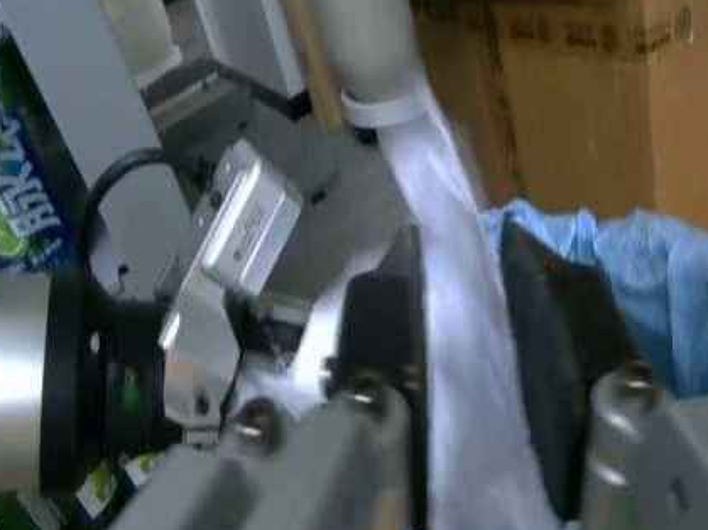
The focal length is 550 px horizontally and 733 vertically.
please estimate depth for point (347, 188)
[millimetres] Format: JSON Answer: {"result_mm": 1337}
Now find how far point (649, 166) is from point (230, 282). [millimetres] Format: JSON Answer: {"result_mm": 578}
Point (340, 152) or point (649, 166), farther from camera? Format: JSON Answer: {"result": "point (340, 152)"}
